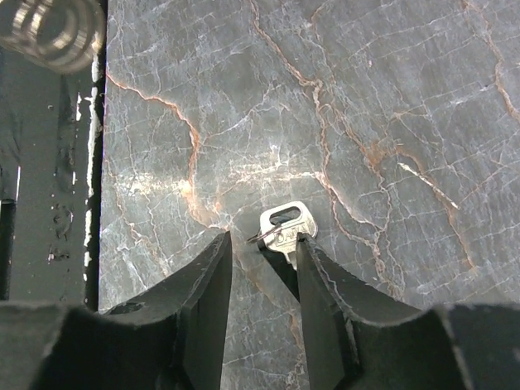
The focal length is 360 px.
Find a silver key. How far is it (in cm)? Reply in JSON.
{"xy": [280, 240], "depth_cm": 16.6}
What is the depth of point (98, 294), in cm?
17.0
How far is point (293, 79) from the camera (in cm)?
18.2
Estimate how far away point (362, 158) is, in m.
0.172
